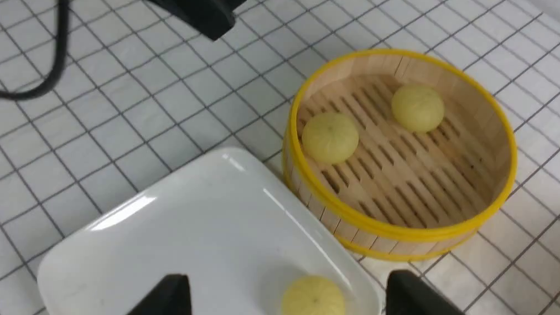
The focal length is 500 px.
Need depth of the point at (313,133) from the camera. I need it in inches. Estimated at 19.6 in.
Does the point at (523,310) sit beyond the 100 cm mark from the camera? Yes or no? No
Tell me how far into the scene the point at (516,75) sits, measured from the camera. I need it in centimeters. That's 64.9 cm.
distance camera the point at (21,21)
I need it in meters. Depth: 0.641 m.
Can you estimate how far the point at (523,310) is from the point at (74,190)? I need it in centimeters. I get 45.4 cm.
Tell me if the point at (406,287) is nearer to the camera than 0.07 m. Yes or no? No
